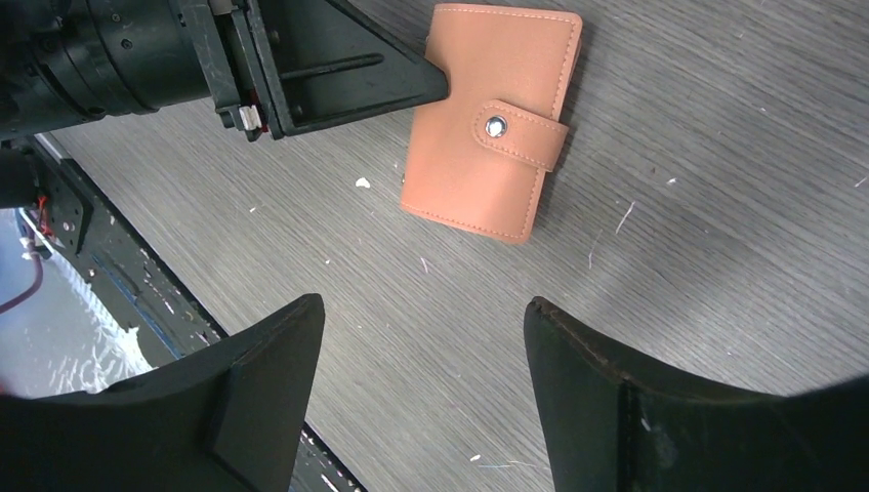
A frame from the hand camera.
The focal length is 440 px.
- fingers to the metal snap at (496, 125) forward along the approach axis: 9.6cm
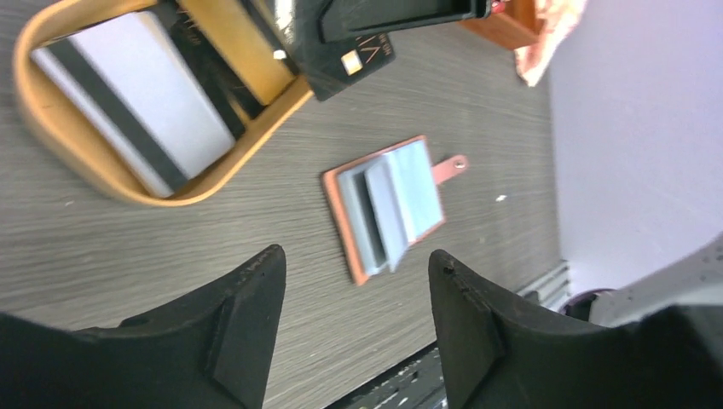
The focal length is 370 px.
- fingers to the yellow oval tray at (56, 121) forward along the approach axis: 5.9cm
